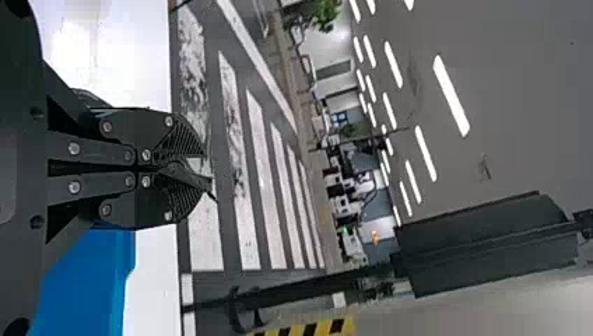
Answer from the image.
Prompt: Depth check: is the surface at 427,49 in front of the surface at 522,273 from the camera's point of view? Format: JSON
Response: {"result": false}

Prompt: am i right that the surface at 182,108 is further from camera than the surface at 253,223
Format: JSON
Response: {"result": false}

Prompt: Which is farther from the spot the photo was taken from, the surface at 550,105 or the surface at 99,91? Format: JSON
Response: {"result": "surface at 550,105"}

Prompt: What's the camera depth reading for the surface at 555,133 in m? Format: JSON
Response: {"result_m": 2.47}

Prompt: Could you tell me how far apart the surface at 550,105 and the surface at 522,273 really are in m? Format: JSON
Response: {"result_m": 1.81}

